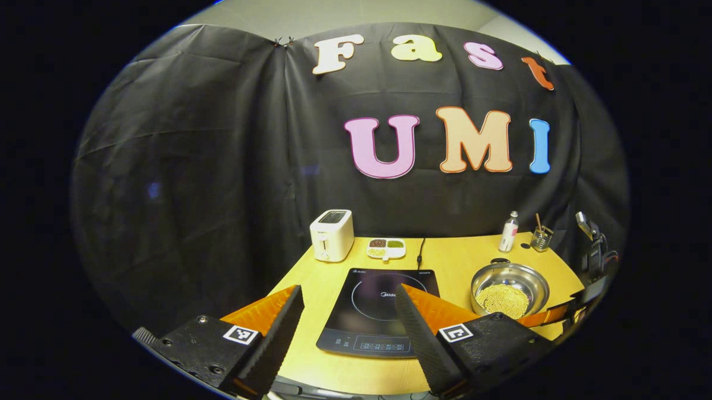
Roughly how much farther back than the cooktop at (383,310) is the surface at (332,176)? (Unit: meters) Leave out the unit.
0.460
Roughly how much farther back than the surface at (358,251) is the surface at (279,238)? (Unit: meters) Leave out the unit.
0.126
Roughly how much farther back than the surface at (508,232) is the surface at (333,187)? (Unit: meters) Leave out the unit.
0.307
